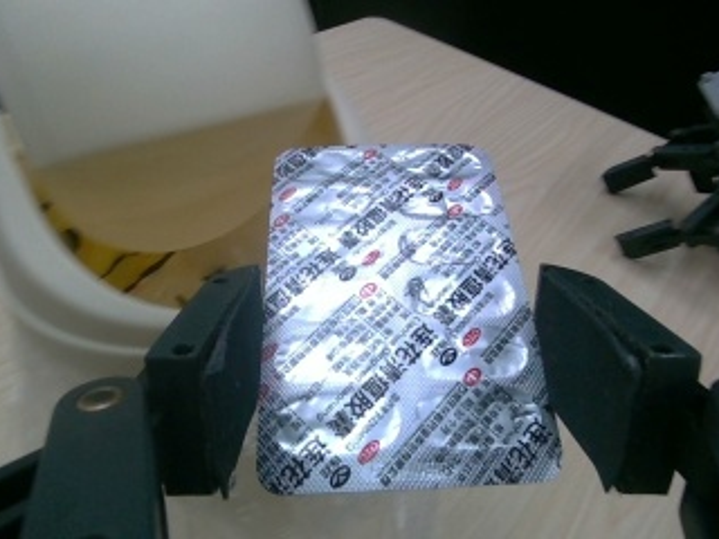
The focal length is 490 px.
Along the viewing direction, how far away is the surface at (344,129)? Answer in a sentence.
The depth is 16.7cm.
whether the bin at (90,178) is farther from the viewer than the pack at (394,322)
Yes
Compute the depth of the surface at (297,257) in camera coordinates. Tell me briefly.
Around 10.3cm.
What distance separates the surface at (562,86) from the camera? Tell me briefly.
Close to 72.5cm.
What's the distance to the surface at (511,344) from the camera position? Answer in a sentence.
The surface at (511,344) sits about 9.5cm away.
How far off is the surface at (362,37) from whoever took this picture? Tell me briefly.
Depth: 63.2cm.
closest to cam between the surface at (171,416) and the surface at (511,515)? Answer in a sentence.
I'd say the surface at (171,416).
